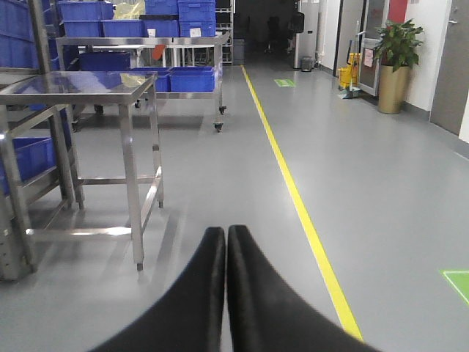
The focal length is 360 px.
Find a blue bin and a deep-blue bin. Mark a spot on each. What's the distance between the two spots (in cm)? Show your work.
Blue bin: pixel (124, 28), depth: about 328.5 cm
Deep-blue bin: pixel (34, 152), depth: about 186.6 cm
Offset in the image plane: about 114.7 cm
Depth offset = 328.5 - 186.6 = 141.9 cm
Straight-line distance = sqrt(offset in the image plane^2 + depth offset^2) = sqrt(114.7^2 + 141.9^2) = 182.5 cm
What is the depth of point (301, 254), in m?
1.674
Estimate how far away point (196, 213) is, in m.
2.034
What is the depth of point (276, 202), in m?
2.168
